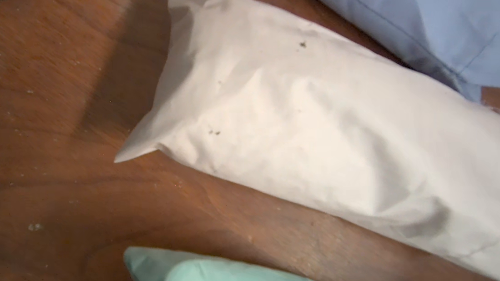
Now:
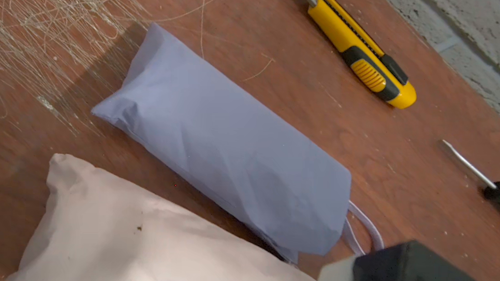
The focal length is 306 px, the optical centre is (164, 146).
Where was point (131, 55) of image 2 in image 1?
out of view
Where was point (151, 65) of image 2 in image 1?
out of view
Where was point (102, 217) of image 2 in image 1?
[252, 33]
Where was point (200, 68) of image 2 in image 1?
out of view
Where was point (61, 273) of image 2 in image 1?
[211, 102]
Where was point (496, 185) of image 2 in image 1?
out of view
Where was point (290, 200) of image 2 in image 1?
out of view
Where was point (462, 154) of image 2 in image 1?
out of view
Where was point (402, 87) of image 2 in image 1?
out of view
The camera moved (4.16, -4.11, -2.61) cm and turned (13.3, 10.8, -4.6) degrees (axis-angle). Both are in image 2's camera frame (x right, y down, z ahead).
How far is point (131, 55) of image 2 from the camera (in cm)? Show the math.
In image 1: out of view, so can't triangulate
Estimated depth ~ 22.5 cm
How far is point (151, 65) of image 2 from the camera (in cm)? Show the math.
In image 1: out of view, so can't triangulate
Estimated depth ~ 18.3 cm
